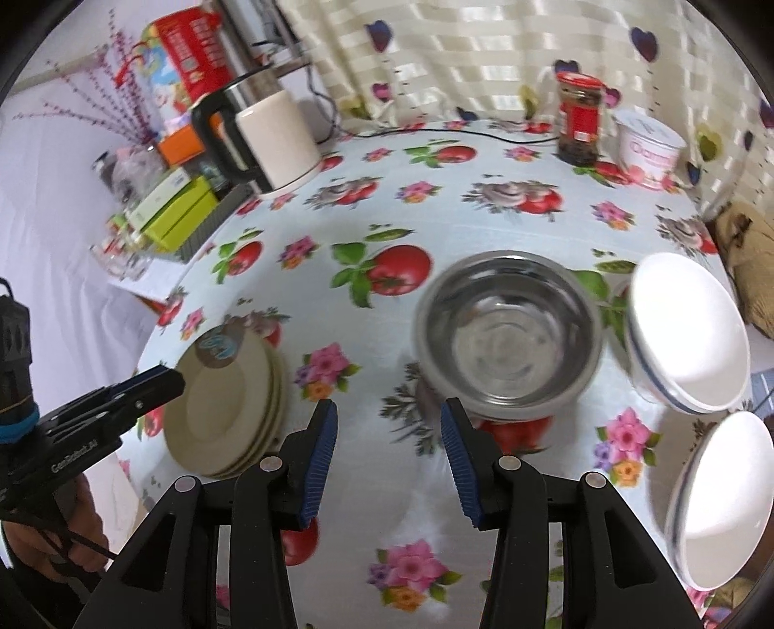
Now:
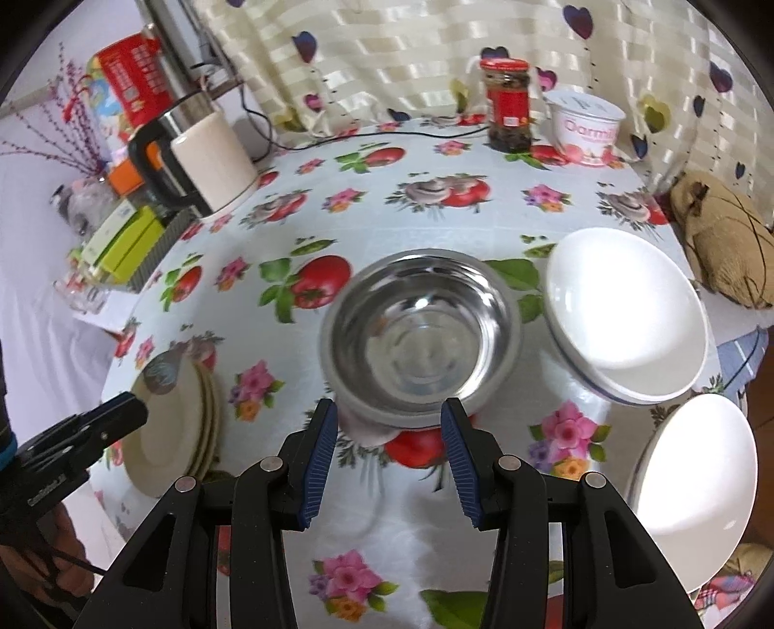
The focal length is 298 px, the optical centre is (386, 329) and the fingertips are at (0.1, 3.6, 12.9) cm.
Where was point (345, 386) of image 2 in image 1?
[442, 374]
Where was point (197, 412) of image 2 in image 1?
[262, 388]
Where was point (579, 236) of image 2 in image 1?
[655, 260]
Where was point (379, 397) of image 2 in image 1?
[464, 387]
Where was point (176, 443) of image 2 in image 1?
[231, 419]
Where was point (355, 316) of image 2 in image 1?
[447, 307]
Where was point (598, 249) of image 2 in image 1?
[672, 274]
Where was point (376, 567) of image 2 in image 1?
[442, 556]
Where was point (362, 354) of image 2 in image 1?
[449, 344]
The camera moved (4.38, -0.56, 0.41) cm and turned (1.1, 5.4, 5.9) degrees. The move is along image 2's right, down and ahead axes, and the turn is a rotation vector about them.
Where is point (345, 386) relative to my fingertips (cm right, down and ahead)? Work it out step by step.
Same point in image 1: (442, 374)
Lens distortion: small
With the camera's turn undone = (442, 374) rotated by (-1.1, -5.4, -5.9) degrees = (418, 375)
Parallax in x = 418 - 345 = 73 px
Pixels from centre = 418 - 386 = 32 px
Depth = (focal length * move right - pixels from centre * move ahead) / parallax = (298 * 4.38 - 32 * 0.41) / 73 = (1305.24 - 13.12) / 73 = 1292.12 / 73 = 17.7 cm
Right of the camera = (x - centre x) * depth / focal length = (345 - 386) * 17.7 / 298 = -2.4 cm
Down from the camera = (y - centre y) * depth / focal length = (386 - 329) * 17.7 / 298 = 3.4 cm
Offset = (right, down, depth) - fingertips = (-2.4, 3.4, 17.7) - (0.1, 3.6, 12.9) = (-2.5, -0.2, 4.8) cm
Between the fingers? no
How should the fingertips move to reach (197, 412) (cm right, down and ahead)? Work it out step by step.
Same point in image 1: (262, 388)
Lens distortion: too large to triangulate
Depth by eye ≈ 20.3 cm
Right of the camera ≈ -15.5 cm
Down from the camera ≈ 6.8 cm
Offset = (right, down, depth) - fingertips = (-15.5, 6.8, 20.3) - (0.1, 3.6, 12.9) = (-15.6, 3.2, 7.4) cm
Between the fingers? no
